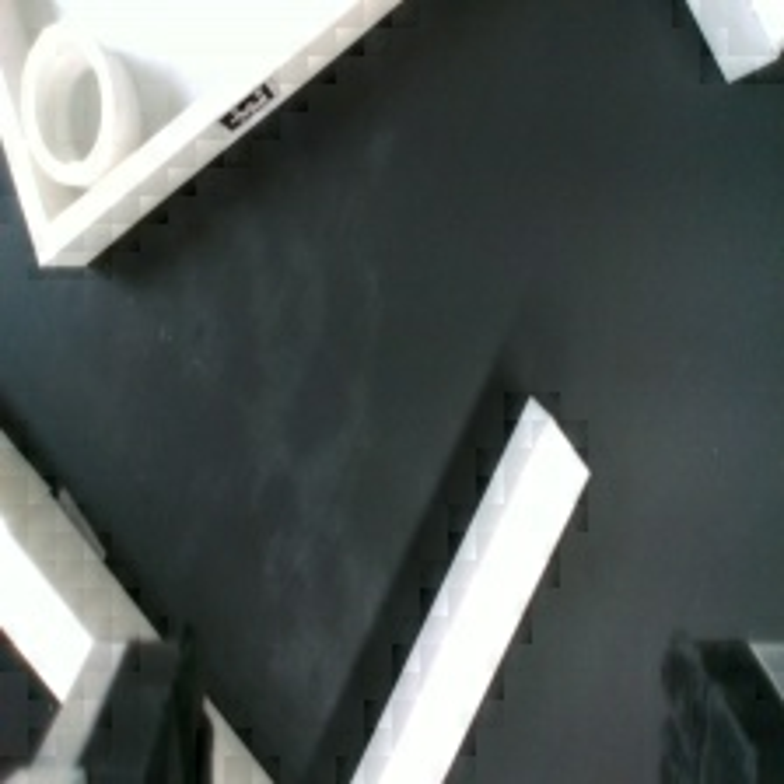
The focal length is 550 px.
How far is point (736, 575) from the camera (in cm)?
25.5
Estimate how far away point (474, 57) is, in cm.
23.5
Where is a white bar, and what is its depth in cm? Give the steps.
Pixel: (537, 484)
Endpoints: (443, 591), (516, 625)
Span in pixels = sqrt((516 - 443)^2 + (625 - 591)^2) = 81 px
Actual span: about 3.2 cm
Distance = focal length * actual span / span in pixels = 550 * 3.2 / 81 = 21.7 cm
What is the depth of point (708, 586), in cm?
25.5
